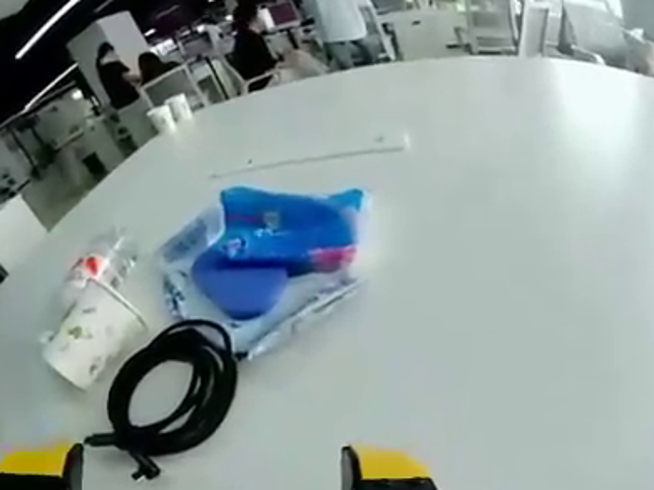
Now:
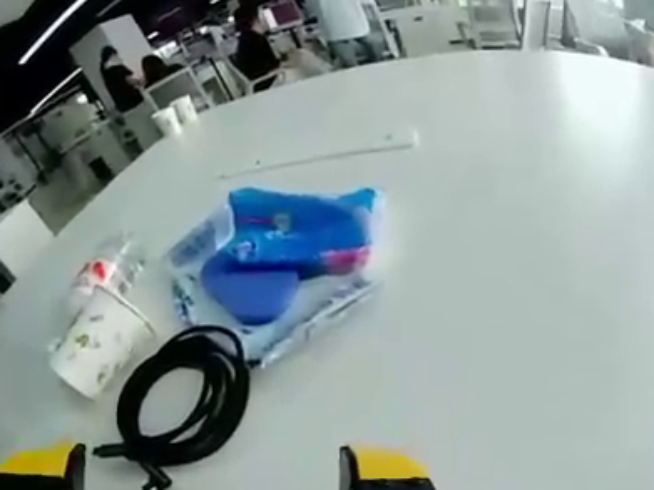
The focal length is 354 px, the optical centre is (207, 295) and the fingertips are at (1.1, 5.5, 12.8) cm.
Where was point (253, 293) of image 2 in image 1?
[243, 289]
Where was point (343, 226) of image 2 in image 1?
[331, 225]
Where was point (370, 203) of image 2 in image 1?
[358, 203]
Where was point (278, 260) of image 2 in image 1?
[268, 257]
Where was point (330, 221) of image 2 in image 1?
[319, 220]
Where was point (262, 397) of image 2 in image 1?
[249, 388]
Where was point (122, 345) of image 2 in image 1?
[114, 337]
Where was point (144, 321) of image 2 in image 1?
[136, 315]
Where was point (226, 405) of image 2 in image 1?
[214, 396]
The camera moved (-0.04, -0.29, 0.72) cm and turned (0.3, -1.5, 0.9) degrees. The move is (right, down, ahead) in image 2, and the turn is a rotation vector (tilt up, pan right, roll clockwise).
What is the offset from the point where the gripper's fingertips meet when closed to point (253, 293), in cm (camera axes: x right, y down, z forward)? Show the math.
Match in image 1: (243, 289)
Lens distortion: small
Without the rotation = (243, 289) rotated by (-0.3, 1.5, -0.9) degrees = (252, 290)
Disparity in y = 290 - 293 = -3 px, too small to triangulate
Depth ≈ 28.2 cm
Right of the camera = (x - centre x) * depth / focal length = (253 - 207) * 28.2 / 354 = 3.7 cm
Down from the camera = (y - centre y) * depth / focal length = (293 - 295) * 28.2 / 354 = -0.2 cm
From the fingertips = (right, down, depth) - fingertips = (3.7, -0.2, 28.2) - (1.1, 5.5, 12.8) = (2.6, -5.7, 15.4) cm
Between the fingers? no
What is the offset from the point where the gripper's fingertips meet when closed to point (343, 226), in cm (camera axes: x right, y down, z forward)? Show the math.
Match in image 1: (331, 225)
Lens distortion: small
Without the rotation = (331, 225) rotated by (-0.3, 1.5, -0.9) degrees = (340, 224)
Disparity in x = 340 - 343 = -3 px, too small to triangulate
Depth ≈ 26.7 cm
Right of the camera ≈ 11.0 cm
Down from the camera ≈ -5.6 cm
From the fingertips = (right, down, depth) - fingertips = (11.0, -5.6, 26.7) - (1.1, 5.5, 12.8) = (9.9, -11.1, 13.9) cm
Between the fingers? no
